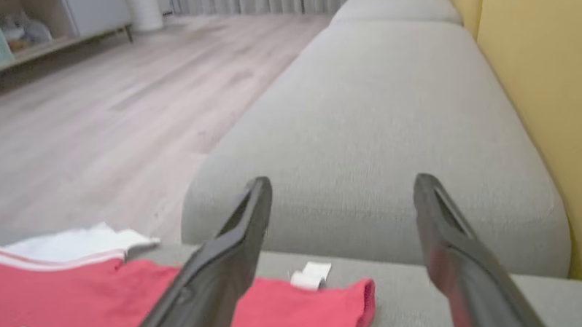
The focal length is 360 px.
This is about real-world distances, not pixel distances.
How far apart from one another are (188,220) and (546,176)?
52.7cm

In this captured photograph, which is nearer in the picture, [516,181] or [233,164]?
[516,181]

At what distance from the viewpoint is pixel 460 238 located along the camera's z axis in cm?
8.0

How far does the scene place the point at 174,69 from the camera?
7.229ft

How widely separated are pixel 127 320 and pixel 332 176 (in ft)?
0.97

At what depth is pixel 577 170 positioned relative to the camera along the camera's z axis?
1.447ft

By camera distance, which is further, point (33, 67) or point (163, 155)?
point (33, 67)

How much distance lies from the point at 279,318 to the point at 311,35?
2.58 meters

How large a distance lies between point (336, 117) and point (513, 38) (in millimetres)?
523

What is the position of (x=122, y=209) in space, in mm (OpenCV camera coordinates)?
(-480, 132, 1103)

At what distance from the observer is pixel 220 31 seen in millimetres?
2988

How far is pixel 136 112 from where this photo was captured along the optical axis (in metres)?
1.70

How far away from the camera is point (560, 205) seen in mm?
435

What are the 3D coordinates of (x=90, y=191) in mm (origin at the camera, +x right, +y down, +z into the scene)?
(-623, 86, 1203)

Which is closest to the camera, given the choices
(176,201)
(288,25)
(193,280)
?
(193,280)

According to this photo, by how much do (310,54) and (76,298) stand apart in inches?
32.38

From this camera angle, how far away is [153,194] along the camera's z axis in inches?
45.20

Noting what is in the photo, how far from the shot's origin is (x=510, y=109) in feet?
2.12

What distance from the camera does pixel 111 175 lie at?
1264 millimetres

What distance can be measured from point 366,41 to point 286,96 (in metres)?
0.43

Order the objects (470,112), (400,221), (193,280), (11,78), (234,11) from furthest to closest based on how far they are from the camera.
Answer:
(234,11)
(11,78)
(470,112)
(400,221)
(193,280)

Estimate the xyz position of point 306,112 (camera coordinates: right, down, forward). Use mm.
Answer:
(30, -94, 660)

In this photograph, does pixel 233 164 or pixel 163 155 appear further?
pixel 163 155
